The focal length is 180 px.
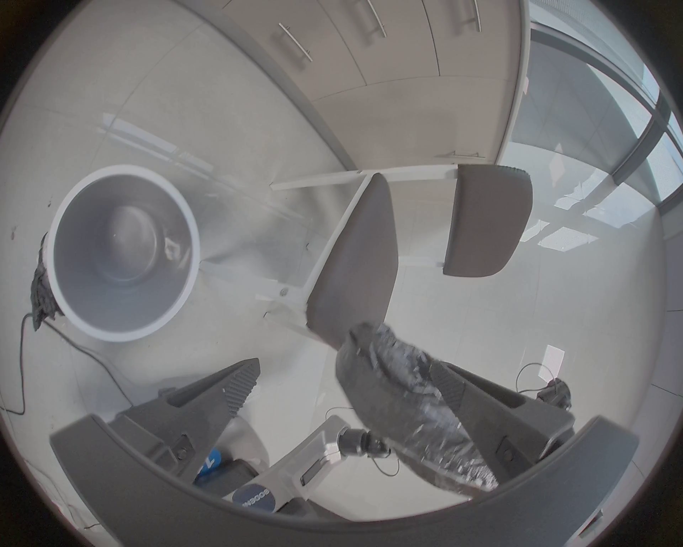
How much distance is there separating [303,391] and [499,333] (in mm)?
1197

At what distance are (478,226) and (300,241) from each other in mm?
681

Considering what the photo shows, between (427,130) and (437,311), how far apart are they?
875mm

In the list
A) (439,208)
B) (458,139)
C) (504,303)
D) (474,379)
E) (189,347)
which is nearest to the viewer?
(474,379)

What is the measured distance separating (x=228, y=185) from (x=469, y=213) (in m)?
0.67

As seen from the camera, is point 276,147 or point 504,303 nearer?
point 276,147

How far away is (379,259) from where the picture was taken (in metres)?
0.39

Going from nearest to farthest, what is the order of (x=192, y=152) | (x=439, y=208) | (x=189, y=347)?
1. (x=192, y=152)
2. (x=189, y=347)
3. (x=439, y=208)

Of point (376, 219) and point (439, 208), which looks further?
point (439, 208)

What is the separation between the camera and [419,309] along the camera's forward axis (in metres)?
0.99

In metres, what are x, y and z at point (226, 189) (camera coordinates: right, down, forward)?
(-0.349, -0.256, 0.470)

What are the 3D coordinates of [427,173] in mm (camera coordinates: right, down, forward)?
(196, -227, 363)

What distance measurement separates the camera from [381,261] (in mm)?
407

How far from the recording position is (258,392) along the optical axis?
0.70 meters

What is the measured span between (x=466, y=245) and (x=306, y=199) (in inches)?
26.08

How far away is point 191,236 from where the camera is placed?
0.23 meters

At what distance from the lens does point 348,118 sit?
573 millimetres

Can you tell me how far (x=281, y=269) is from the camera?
29.35 inches

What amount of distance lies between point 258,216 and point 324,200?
40.7cm

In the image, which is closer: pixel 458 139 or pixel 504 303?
pixel 458 139

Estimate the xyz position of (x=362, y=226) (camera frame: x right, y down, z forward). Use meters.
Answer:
(0.036, -0.082, 0.311)

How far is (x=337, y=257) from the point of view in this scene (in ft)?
0.89

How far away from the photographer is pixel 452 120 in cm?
44.7
